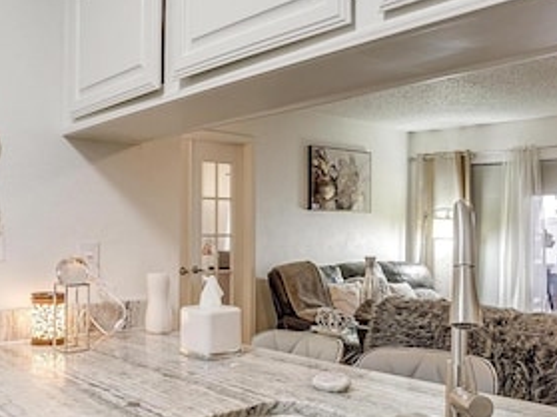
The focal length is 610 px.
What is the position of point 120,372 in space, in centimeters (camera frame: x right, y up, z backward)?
(-40, -41, -149)

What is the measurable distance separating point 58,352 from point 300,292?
3767 millimetres

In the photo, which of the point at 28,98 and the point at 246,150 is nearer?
the point at 28,98

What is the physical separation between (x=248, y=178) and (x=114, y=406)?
4287mm

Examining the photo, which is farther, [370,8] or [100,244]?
[100,244]

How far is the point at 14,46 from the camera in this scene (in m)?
1.95

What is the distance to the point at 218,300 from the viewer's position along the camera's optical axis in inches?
68.3

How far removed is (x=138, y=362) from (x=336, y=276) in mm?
4441

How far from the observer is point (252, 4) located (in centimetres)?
133

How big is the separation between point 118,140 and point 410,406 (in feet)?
4.60

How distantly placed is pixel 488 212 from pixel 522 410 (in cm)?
602

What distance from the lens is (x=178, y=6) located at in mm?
1534

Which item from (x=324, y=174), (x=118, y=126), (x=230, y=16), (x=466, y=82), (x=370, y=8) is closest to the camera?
(x=370, y=8)

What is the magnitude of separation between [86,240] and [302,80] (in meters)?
1.05

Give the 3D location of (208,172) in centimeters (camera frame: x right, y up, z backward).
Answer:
(-61, 29, -519)

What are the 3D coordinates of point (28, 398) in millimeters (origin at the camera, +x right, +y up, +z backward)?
(-532, -403, -1225)

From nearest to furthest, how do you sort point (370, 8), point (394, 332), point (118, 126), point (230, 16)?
1. point (370, 8)
2. point (230, 16)
3. point (118, 126)
4. point (394, 332)

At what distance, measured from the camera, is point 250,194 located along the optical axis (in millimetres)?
5430

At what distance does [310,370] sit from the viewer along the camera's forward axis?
1.57 metres

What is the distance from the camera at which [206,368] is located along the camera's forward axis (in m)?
1.55

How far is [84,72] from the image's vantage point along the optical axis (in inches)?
75.7

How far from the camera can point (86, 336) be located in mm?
1900
